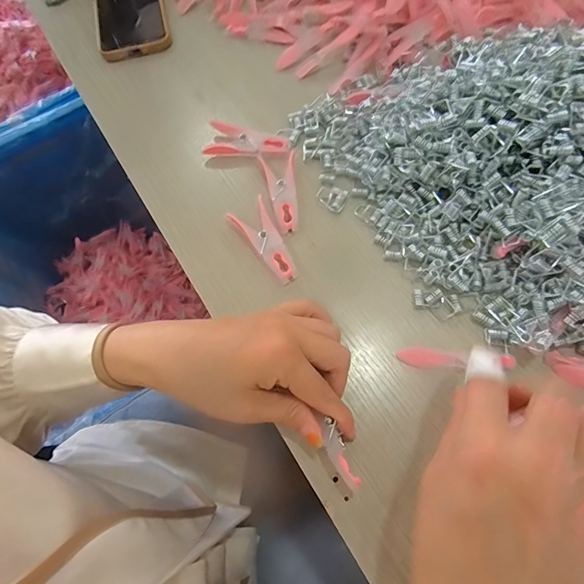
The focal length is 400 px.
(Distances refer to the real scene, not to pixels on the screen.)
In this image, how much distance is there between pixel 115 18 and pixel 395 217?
1.654 ft

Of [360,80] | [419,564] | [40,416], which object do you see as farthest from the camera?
[360,80]

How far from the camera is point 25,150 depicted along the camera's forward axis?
0.87 m

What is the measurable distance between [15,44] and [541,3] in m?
1.07

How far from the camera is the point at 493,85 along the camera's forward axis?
12.05 inches

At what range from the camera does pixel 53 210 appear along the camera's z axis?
3.147 ft

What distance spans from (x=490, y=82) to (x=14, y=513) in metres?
0.41

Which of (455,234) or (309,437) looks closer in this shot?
(309,437)

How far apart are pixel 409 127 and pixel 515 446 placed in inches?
9.82

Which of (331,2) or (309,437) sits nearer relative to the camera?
(309,437)

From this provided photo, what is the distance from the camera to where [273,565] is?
0.41 metres

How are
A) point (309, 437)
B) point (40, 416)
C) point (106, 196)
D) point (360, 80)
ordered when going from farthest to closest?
point (106, 196), point (360, 80), point (40, 416), point (309, 437)

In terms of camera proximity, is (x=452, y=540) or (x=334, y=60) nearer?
(x=452, y=540)

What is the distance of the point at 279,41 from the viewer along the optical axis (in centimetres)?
42.7

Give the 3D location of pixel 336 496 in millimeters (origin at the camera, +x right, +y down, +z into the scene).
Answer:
(30, 135, 261)

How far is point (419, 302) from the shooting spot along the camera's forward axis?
11.90 inches

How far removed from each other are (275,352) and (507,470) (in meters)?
0.13

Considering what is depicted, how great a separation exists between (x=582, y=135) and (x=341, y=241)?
18.6 cm

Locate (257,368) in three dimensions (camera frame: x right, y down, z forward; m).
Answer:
(-0.020, 0.045, 0.232)

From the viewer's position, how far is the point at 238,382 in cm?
23.2

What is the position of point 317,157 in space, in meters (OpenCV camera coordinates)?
(0.024, -0.122, 0.360)

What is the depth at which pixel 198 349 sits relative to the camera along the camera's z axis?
0.793 ft

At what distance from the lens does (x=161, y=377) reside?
0.801 ft
